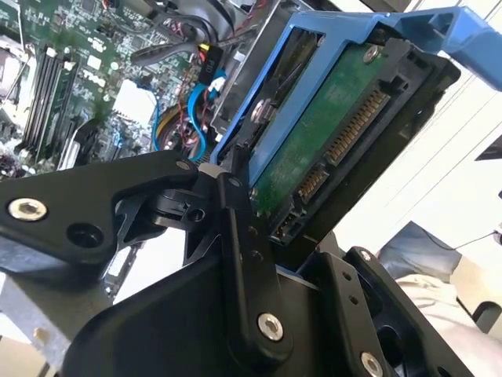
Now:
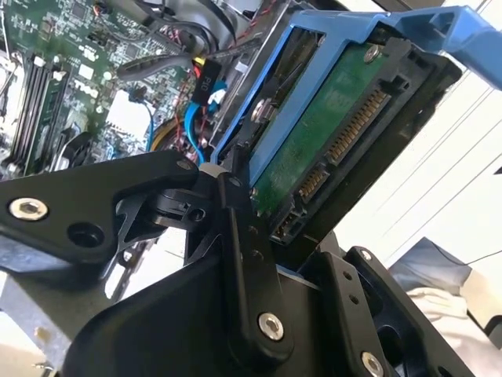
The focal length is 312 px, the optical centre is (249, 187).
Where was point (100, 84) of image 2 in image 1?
[107, 74]
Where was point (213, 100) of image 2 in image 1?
[213, 88]
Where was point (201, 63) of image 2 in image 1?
[206, 48]
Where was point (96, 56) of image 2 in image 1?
[103, 48]
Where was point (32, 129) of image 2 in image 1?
[43, 117]
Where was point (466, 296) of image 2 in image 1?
[456, 283]
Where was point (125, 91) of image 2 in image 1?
[131, 80]
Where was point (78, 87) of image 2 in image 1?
[86, 77]
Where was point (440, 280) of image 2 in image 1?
[431, 267]
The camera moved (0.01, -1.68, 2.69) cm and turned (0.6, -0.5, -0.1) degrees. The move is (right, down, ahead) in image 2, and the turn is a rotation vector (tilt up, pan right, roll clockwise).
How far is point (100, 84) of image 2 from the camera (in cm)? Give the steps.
Same point in image 1: (107, 74)
Lens distortion: small
Without the rotation = (107, 74) rotated by (-0.6, 0.5, 0.1) degrees = (111, 78)
Shift in x = 111 - 100 = 11 px
Pixels from centre = 111 - 249 = -138 px
Depth = (focal length × move right - pixels from centre × move ahead) / shift = (312 × 0.01 - (-138) × 2.69) / 11 = (3.12 - (-371.22)) / 11 = 374.34 / 11 = 34.0 cm
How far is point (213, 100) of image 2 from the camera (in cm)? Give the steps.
Same point in image 1: (213, 88)
Lens distortion: small
Without the rotation = (213, 88) rotated by (-0.6, 0.5, 0.1) degrees = (216, 92)
Shift in y = 92 - 100 = -8 px, too small to triangulate
Depth by eye ≈ 30.3 cm
